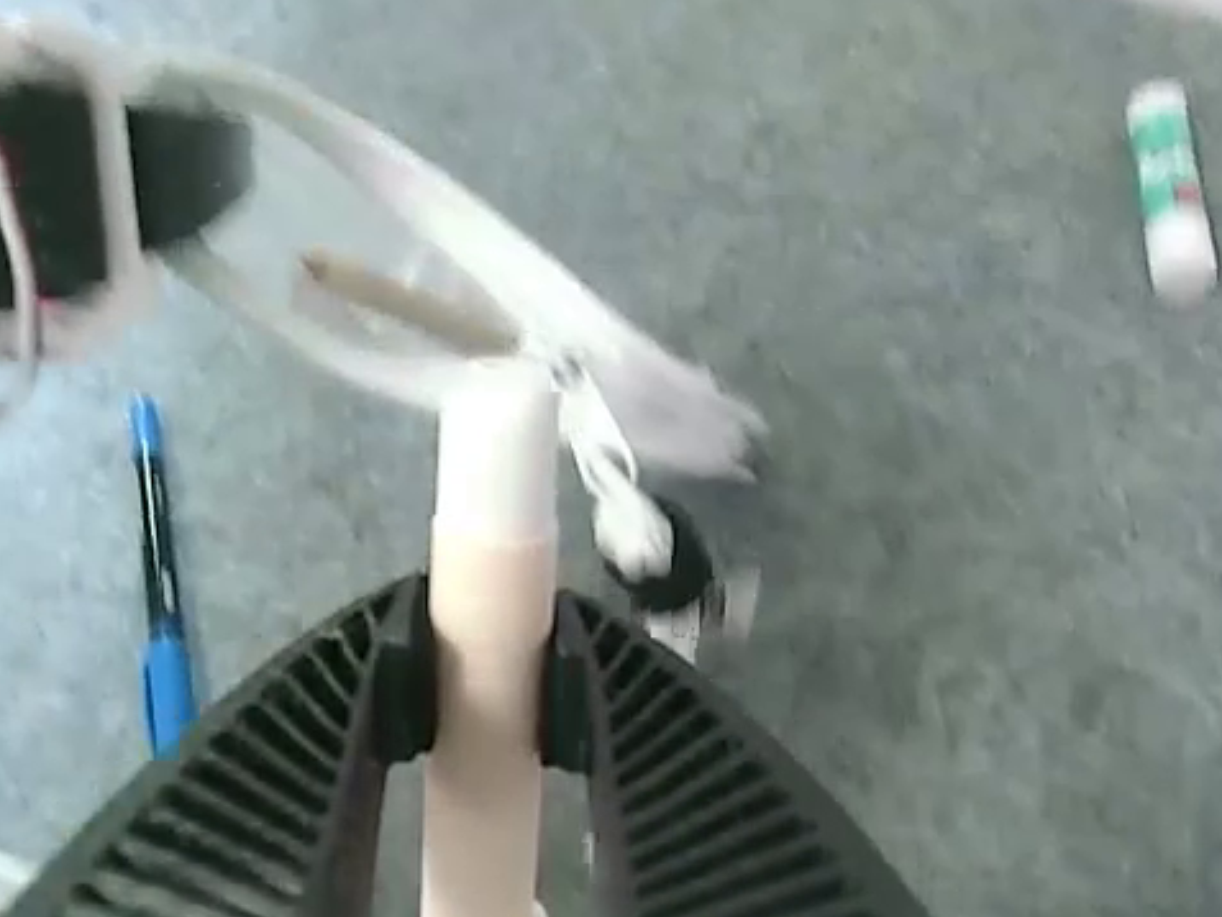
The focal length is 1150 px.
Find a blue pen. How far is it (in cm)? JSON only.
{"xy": [170, 690], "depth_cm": 39.8}
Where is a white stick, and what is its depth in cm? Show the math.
Position in the image: (493, 567)
Edge pixels: (439, 703), (537, 706)
Span in pixels = √((537 − 439)² + (706 − 703)²) = 98 px
Actual span ≈ 1.1 cm
Distance from the camera = focal length × actual span / span in pixels = 1150 × 1.1 / 98 = 12.9 cm
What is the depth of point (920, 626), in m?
0.381
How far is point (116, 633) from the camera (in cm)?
42.2
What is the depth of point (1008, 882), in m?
0.338
